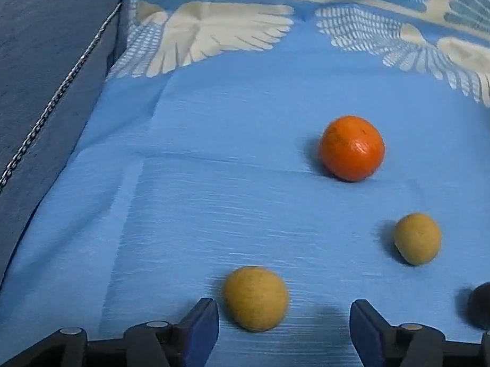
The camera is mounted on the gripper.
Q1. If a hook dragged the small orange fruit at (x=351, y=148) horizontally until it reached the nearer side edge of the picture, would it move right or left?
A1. Right

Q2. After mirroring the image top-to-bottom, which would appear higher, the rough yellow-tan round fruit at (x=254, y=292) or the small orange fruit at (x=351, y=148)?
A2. The rough yellow-tan round fruit

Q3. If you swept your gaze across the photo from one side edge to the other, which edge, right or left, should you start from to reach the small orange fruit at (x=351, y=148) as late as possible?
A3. Left

